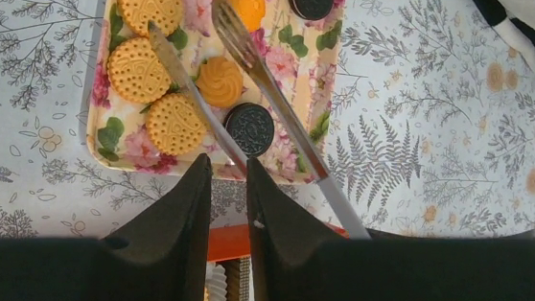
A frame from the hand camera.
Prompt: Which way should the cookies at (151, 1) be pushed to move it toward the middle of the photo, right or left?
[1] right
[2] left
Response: 1

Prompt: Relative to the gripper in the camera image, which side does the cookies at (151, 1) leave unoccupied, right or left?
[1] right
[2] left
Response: 1

